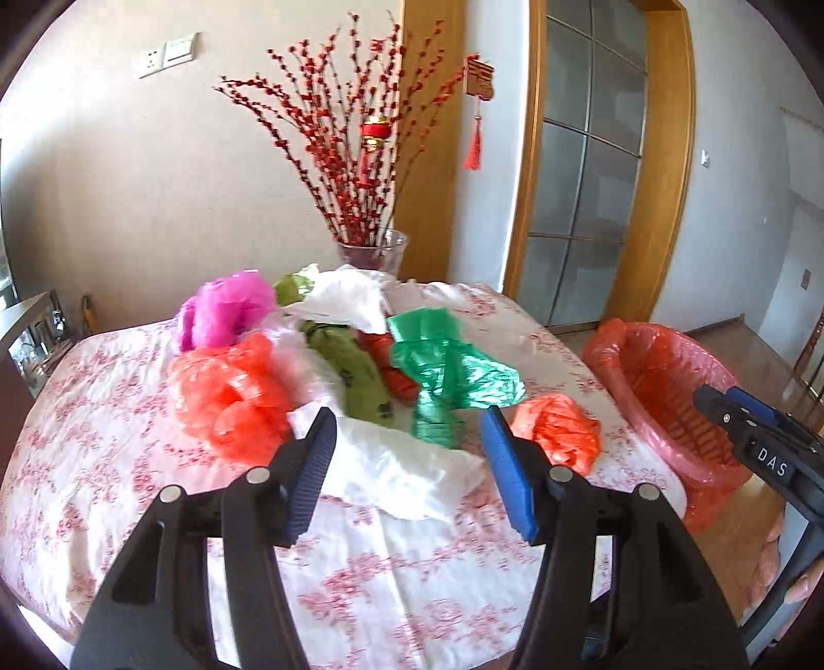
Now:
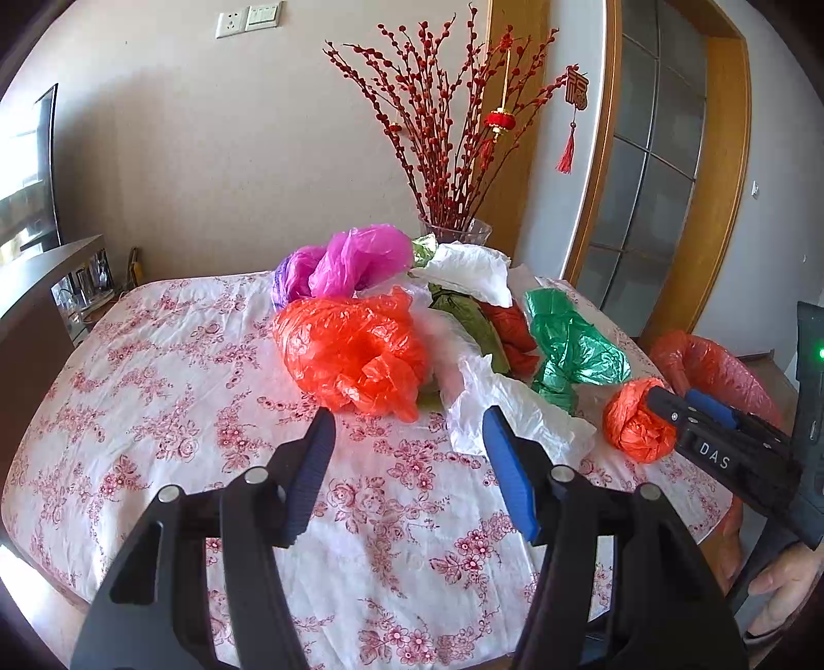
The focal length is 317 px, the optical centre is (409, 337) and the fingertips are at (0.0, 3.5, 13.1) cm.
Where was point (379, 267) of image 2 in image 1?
[249, 311]
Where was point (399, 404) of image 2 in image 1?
[243, 453]
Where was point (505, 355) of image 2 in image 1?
[384, 384]
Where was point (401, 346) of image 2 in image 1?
[254, 394]
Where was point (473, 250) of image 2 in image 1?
[350, 277]
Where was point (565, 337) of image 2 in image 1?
[439, 361]
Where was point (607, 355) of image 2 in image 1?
[497, 374]
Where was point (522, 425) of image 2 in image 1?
[371, 469]
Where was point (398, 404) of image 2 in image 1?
[242, 453]
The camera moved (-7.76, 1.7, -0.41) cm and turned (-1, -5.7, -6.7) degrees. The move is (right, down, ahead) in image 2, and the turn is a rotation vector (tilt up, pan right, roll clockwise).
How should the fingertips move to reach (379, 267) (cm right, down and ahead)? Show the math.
In image 1: (249, 311)
Lens distortion: too large to triangulate
Depth by eye ≈ 23.6 cm
Right of the camera = (x - centre x) * depth / focal length = (379 - 409) * 23.6 / 317 = -2.2 cm
Down from the camera = (y - centre y) * depth / focal length = (267 - 337) * 23.6 / 317 = -5.2 cm
Offset = (right, down, depth) - fingertips = (-2.2, -5.2, 23.6) - (0.0, 3.5, 13.1) = (-2.2, -8.7, 10.5) cm
Between the fingers? no
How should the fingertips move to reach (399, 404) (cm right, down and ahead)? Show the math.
In image 1: (243, 453)
Lens distortion: too large to triangulate
Depth by eye ≈ 16.5 cm
Right of the camera = (x - centre x) * depth / focal length = (399 - 409) * 16.5 / 317 = -0.5 cm
Down from the camera = (y - centre y) * depth / focal length = (404 - 337) * 16.5 / 317 = 3.5 cm
Offset = (right, down, depth) - fingertips = (-0.5, 3.5, 16.5) - (0.0, 3.5, 13.1) = (-0.5, 0.0, 3.4) cm
Between the fingers? no
